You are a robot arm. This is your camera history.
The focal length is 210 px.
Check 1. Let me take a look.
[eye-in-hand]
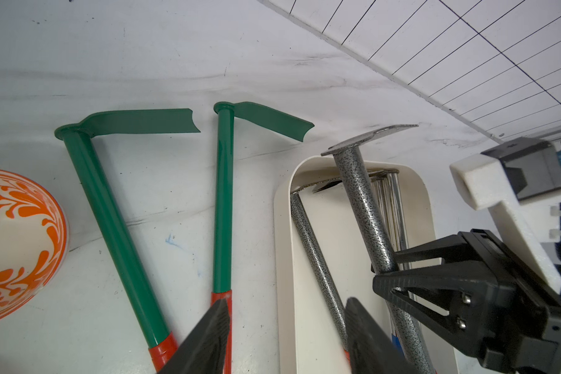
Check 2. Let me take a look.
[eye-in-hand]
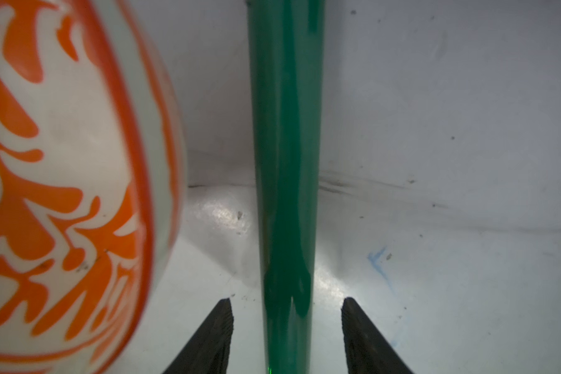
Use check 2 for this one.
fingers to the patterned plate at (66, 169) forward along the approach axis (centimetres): 2.1
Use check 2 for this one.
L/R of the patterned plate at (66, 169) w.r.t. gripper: left
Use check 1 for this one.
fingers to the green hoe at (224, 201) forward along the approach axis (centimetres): 16.9
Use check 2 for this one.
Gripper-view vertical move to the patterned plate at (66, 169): up
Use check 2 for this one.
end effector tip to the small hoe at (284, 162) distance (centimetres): 6.1
